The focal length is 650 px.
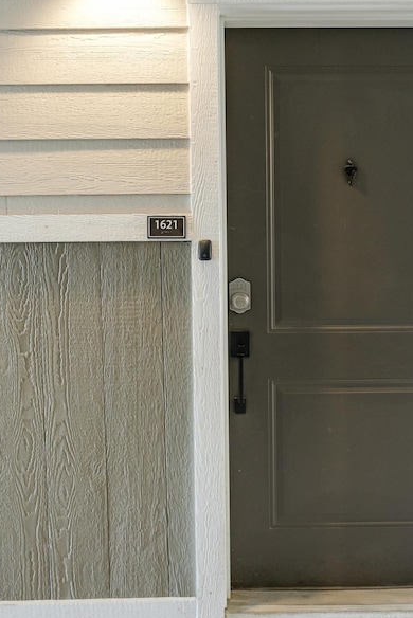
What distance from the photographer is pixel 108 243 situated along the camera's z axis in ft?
6.85

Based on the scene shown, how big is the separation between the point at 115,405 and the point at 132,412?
59 millimetres

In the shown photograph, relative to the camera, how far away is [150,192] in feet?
6.74

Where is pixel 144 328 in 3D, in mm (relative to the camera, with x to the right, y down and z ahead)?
(-199, 61, 2121)

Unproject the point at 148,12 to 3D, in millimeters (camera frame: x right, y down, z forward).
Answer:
(-181, -929, 1986)

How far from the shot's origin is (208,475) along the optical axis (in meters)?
2.12

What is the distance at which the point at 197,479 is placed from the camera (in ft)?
6.96

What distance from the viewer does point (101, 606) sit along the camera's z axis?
2.18 metres

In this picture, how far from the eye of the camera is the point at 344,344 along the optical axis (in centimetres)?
220

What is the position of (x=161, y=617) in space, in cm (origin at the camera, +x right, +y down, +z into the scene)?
(-14, 99, 217)

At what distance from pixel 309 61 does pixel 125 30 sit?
23.8 inches

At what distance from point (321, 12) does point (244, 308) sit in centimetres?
98

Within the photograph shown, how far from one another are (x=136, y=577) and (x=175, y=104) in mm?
1529

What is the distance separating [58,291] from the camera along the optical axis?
211 cm

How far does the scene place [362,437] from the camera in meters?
2.24

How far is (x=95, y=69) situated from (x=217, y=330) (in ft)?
2.98

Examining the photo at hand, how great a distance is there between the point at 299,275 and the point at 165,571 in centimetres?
106

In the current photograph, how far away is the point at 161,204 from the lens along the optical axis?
2.06 meters
